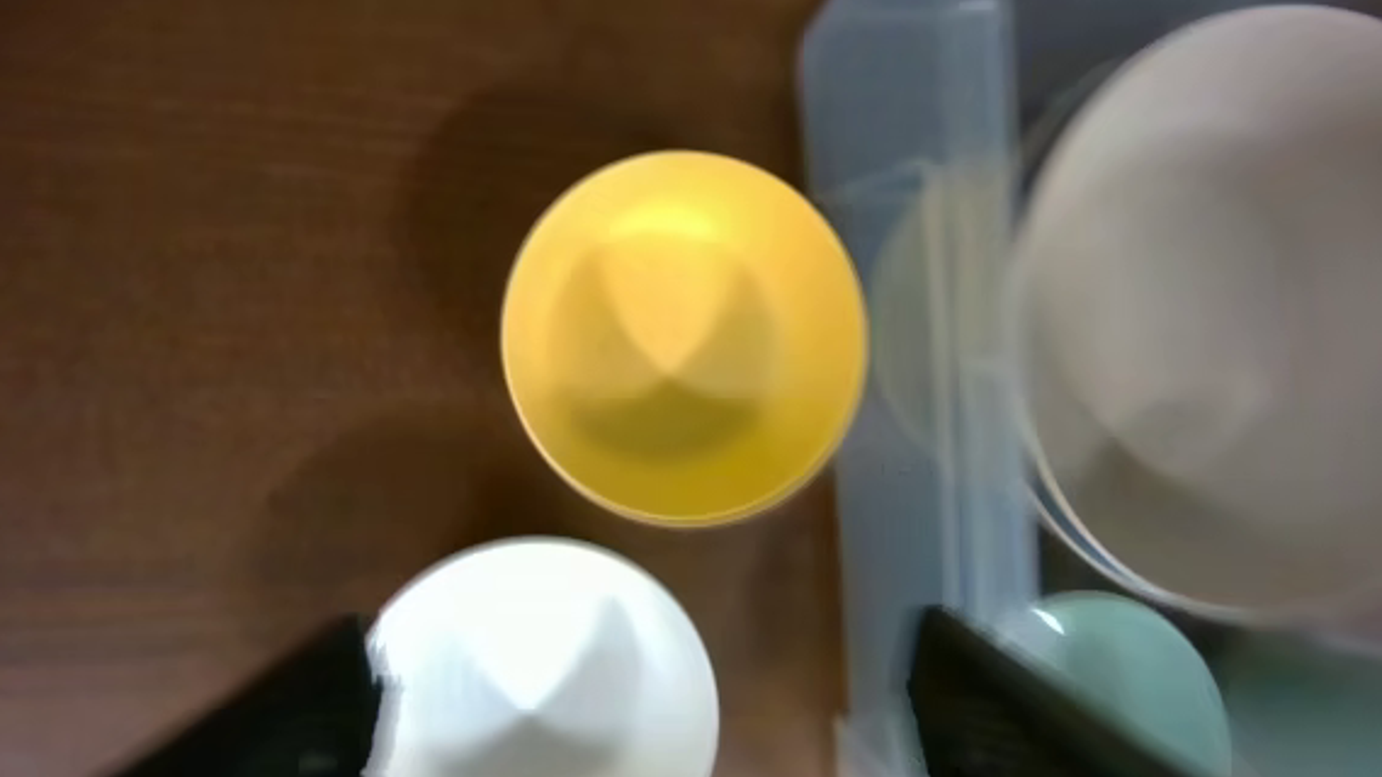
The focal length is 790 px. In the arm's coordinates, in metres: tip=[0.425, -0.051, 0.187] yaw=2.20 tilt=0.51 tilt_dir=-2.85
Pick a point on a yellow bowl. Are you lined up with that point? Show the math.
Yellow bowl: at (683, 307)
Where the gripper would land: (551, 471)
Gap right in the picture ≈ 0.050 m
Gap up in the picture ≈ 0.062 m
Picture right, in the arm's axes = (cos(yaw), sin(yaw)) = (cos(2.20), sin(2.20)) = (-0.589, 0.808)
Picture up, in the arm's axes = (-sin(yaw), cos(yaw)) = (-0.808, -0.589)
Move = gap right * picture right + gap up * picture up = 0.050 * (-0.589, 0.808) + 0.062 * (-0.808, -0.589) = (-0.080, 0.004) m
New position = tip + move = (0.425, -0.051) + (-0.080, 0.004) = (0.345, -0.047) m
Length of the move = sqrt((-0.080)^2 + 0.004^2) = 0.080 m
Lined up (within 0.02 m)? 0.080 >= 0.02, so no
